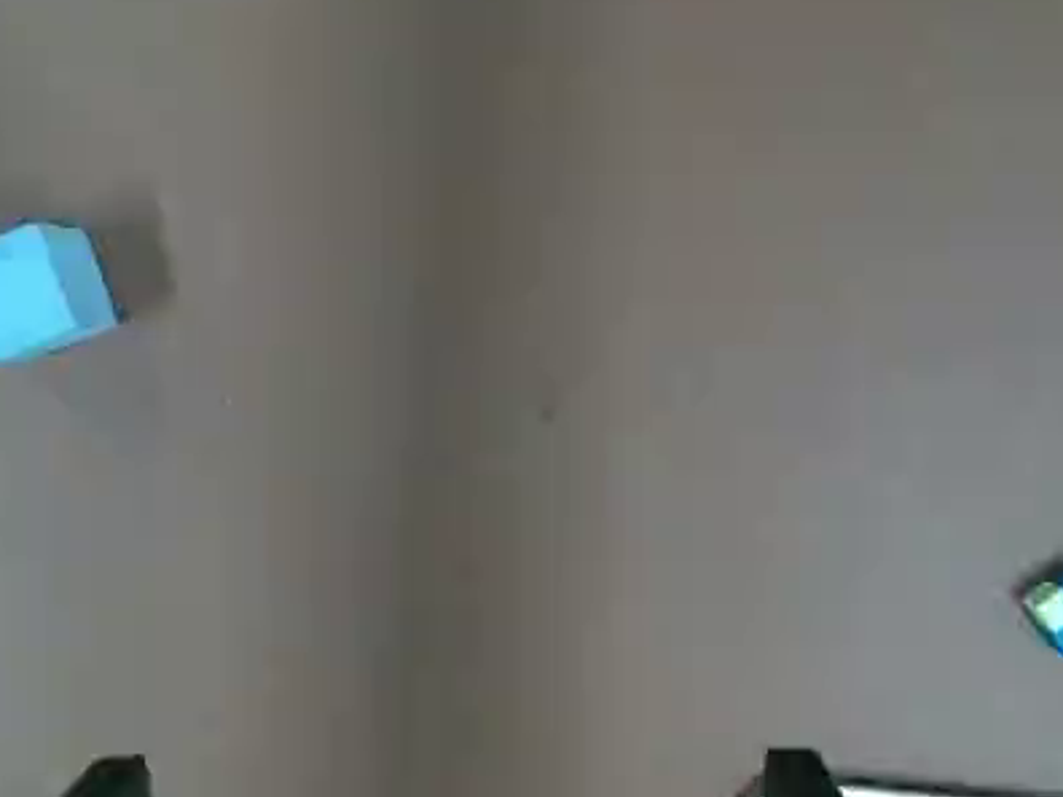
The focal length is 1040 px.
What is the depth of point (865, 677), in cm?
63.3
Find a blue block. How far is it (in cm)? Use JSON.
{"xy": [28, 288], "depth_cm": 54.9}
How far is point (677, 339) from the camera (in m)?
0.61
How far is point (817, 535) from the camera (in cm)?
62.5
